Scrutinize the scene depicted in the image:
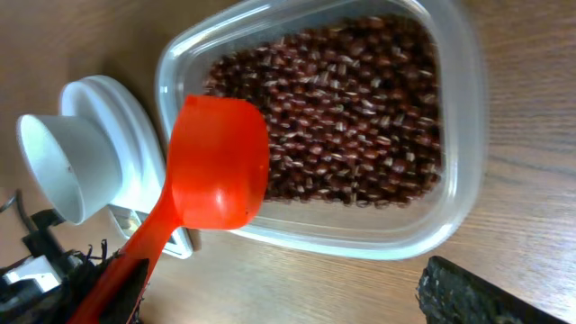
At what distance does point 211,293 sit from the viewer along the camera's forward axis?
37.1cm

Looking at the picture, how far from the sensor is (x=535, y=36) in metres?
0.13

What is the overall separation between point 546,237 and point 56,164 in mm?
454

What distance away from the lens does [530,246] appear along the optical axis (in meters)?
0.16

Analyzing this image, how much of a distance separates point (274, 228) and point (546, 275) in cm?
15.2

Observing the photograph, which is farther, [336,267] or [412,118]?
[336,267]

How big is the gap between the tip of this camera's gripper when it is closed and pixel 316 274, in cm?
17.6

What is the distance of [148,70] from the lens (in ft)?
0.97

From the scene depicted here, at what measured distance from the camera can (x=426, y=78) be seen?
12.6cm

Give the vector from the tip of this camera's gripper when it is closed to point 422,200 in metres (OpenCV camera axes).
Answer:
(0.062, -0.017, 0.037)

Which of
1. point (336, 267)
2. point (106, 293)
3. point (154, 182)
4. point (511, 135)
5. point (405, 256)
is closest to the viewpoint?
point (106, 293)

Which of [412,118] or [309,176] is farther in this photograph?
[309,176]

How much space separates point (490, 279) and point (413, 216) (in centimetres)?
9.7

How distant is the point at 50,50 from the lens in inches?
15.88

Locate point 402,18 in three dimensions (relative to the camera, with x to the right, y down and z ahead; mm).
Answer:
(49, -60, 121)

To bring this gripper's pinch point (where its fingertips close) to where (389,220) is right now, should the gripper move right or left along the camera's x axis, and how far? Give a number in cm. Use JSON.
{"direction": "right", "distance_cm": 4.9}

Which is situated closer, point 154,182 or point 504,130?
point 504,130

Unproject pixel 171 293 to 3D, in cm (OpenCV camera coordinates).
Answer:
(-17.3, 20.1, 44.0)

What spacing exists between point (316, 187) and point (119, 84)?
0.26 meters

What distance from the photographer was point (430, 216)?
0.374ft

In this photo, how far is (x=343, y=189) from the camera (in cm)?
15.8

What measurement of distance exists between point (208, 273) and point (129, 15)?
0.975 feet

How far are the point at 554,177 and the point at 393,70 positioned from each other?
0.10 meters

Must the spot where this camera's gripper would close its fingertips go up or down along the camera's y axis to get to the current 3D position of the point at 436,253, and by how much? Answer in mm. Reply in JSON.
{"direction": "down", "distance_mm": 25}

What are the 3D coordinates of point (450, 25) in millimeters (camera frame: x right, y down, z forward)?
(50, -41, 88)

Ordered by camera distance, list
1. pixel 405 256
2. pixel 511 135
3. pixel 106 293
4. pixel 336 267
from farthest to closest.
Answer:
pixel 336 267, pixel 511 135, pixel 405 256, pixel 106 293

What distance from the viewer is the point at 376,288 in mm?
226
